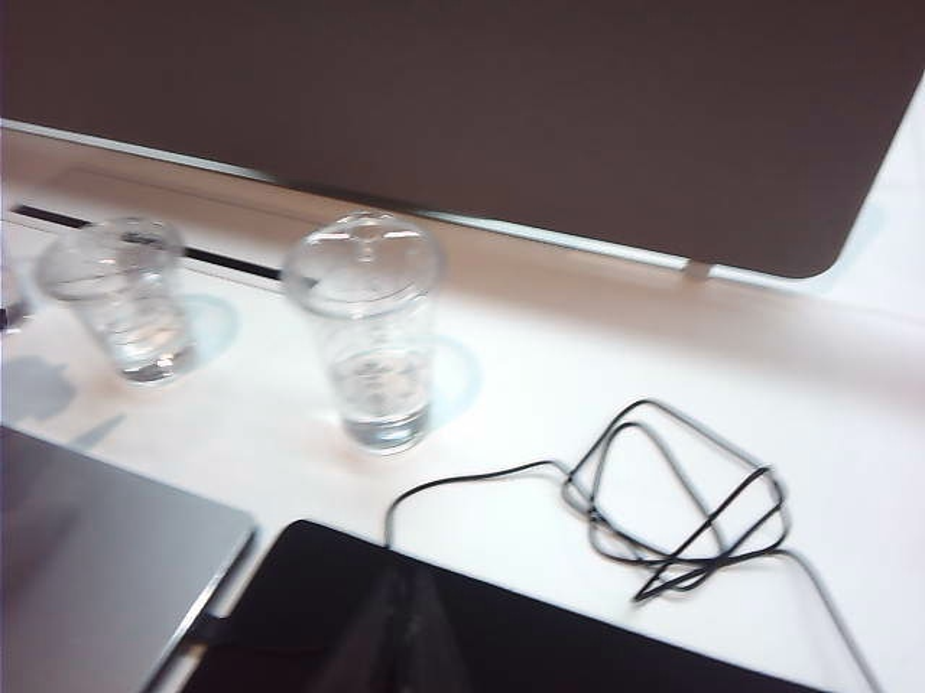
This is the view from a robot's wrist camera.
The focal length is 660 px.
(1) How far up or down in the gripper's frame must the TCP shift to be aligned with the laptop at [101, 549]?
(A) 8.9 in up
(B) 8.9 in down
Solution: (B)
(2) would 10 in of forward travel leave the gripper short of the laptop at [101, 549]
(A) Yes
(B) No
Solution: (B)
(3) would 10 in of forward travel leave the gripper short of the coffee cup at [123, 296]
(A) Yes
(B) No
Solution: (A)
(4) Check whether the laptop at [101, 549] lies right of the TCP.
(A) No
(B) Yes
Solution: (A)
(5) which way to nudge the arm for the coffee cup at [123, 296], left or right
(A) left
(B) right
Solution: (A)
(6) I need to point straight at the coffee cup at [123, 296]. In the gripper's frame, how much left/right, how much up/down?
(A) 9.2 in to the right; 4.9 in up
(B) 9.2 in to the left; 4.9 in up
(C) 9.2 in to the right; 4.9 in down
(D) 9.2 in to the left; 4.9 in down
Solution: (D)
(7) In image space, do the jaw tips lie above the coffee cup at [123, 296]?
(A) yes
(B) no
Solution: (B)
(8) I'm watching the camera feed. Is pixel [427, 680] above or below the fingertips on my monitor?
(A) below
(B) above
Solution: (A)
